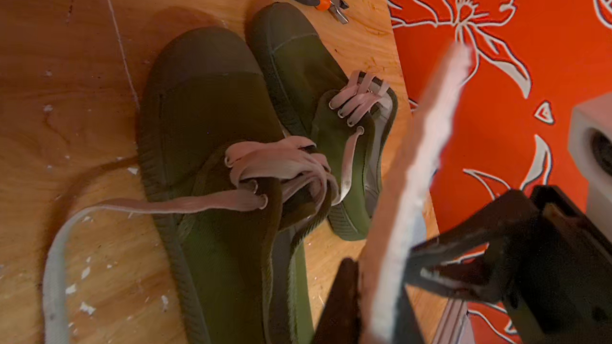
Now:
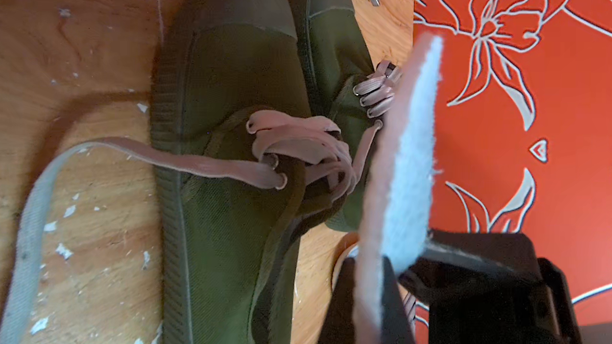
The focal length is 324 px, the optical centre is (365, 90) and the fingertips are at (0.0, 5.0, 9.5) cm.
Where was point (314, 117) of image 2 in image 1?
[287, 138]
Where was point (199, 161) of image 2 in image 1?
[184, 201]
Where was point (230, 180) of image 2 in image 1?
[215, 211]
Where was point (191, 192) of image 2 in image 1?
[186, 231]
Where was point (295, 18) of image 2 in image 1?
[257, 56]
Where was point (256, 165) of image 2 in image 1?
[235, 192]
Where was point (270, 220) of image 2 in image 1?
[260, 238]
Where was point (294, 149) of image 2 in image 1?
[267, 170]
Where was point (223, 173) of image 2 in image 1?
[206, 206]
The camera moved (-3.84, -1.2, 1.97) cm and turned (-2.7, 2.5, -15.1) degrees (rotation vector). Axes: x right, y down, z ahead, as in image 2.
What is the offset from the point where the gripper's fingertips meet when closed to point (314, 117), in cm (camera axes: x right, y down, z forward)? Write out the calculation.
Same point in image 1: (287, 138)
Lens distortion: small
Without the rotation = (287, 138) rotated by (2.7, -2.5, 15.1) degrees = (264, 99)
Parallax in x = 264 - 314 = -50 px
Pixels from centre = 264 - 365 = -101 px
Depth = (focal length * move right - pixels from centre * move ahead) / parallax = (324 * (-3.84) - (-101) * 1.97) / (-50) = (-1244.16 - (-198.97)) / (-50) = -1045.19 / (-50) = 20.9 cm
Right of the camera = (x - centre x) * depth / focal length = (314 - 365) * 20.9 / 324 = -3.3 cm
Down from the camera = (y - centre y) * depth / focal length = (117 - 90) * 20.9 / 324 = 1.7 cm
From the fingertips = (right, down, depth) - fingertips = (-3.3, 1.7, 20.9) - (0.0, 5.0, 9.5) = (-3.3, -3.3, 11.4) cm
Would closing now pinch that exact spot? no
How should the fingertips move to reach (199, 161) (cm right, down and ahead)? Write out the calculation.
Same point in image 1: (184, 201)
Lens distortion: small
Without the rotation = (184, 201) rotated by (2.7, -2.5, 15.1) degrees = (146, 134)
Parallax in x = 146 - 199 = -53 px
Pixels from centre = 146 - 365 = -219 px
Depth = (focal length * move right - pixels from centre * move ahead) / parallax = (324 * (-3.84) - (-219) * 1.97) / (-53) = (-1244.16 - (-431.43)) / (-53) = -812.73 / (-53) = 15.3 cm
Right of the camera: about -7.9 cm
Down from the camera: about 3.2 cm
From the fingertips = (right, down, depth) - fingertips = (-7.9, 3.2, 15.3) - (0.0, 5.0, 9.5) = (-7.9, -1.8, 5.8) cm
Would closing now pinch that exact spot? no
